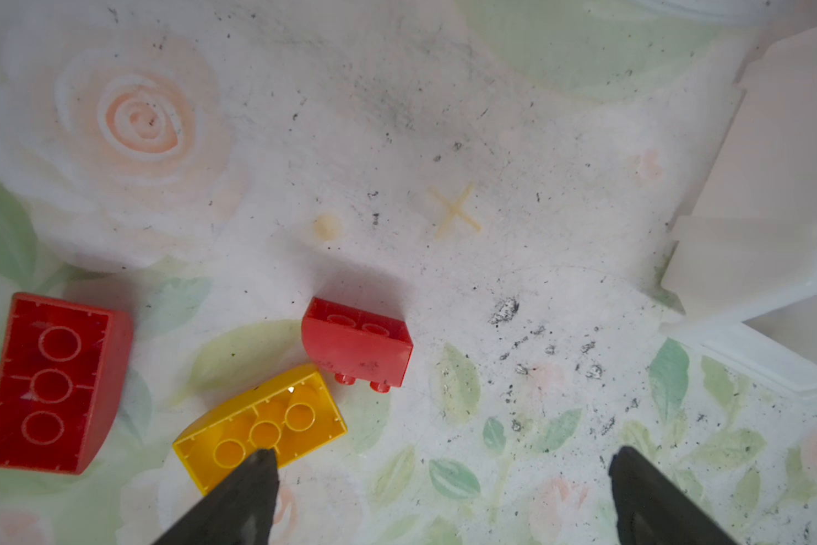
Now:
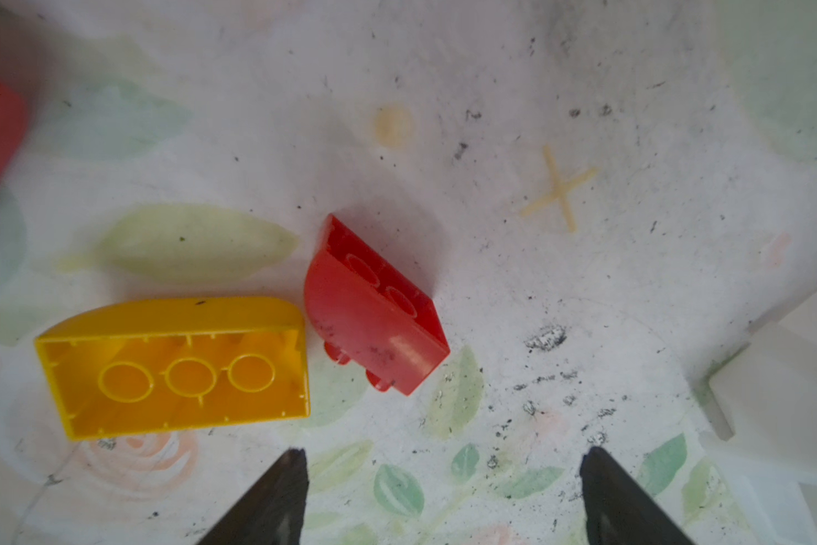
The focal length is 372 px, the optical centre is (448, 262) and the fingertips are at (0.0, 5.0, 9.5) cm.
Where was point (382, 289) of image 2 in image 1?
[359, 326]
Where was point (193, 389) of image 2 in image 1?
[269, 442]
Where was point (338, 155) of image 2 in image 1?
[302, 259]
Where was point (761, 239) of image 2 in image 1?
[632, 163]
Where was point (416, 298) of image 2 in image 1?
[390, 325]
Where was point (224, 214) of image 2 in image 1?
[251, 327]
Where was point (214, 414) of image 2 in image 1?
[287, 454]
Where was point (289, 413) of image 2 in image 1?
[334, 434]
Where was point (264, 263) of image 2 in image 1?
[286, 347]
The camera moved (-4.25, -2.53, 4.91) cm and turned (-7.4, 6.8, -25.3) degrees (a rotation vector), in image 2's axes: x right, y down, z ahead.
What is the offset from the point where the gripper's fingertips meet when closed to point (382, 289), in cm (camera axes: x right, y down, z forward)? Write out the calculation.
Match in image 1: (359, 326)
Lens distortion: small
Without the rotation = (359, 326) rotated by (7.4, -6.8, 25.3) degrees = (304, 225)
Shift in x = 304 - 382 = -78 px
Pixels from centre = 304 - 448 = -144 px
Depth = (focal length * move right - pixels from centre * move ahead) / shift = (372 * (-4.25) - (-144) * 4.91) / (-78) = (-1581 - (-707.04)) / (-78) = -873.96 / (-78) = 11.2 cm
Right of the camera = (x - centre x) * depth / focal length = (382 - 448) * 11.2 / 372 = -2.0 cm
Down from the camera = (y - centre y) * depth / focal length = (289 - 262) * 11.2 / 372 = 0.8 cm
From the fingertips = (right, down, depth) - fingertips = (-2.0, 0.8, 11.2) - (0.0, 5.0, 9.5) = (-2.0, -4.2, 1.7) cm
Would the fingertips close on that exact spot? no
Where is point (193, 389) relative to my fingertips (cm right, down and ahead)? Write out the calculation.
Match in image 1: (269, 442)
Lens distortion: small, but non-square pixels can throw off triangulation
Depth ~ 10.8 cm
Right of the camera ~ -7.4 cm
Down from the camera ~ 3.5 cm
From the fingertips = (right, down, depth) - fingertips = (-7.4, 3.5, 10.8) - (0.0, 5.0, 9.5) = (-7.4, -1.5, 1.3) cm
Would the fingertips close on that exact spot? no
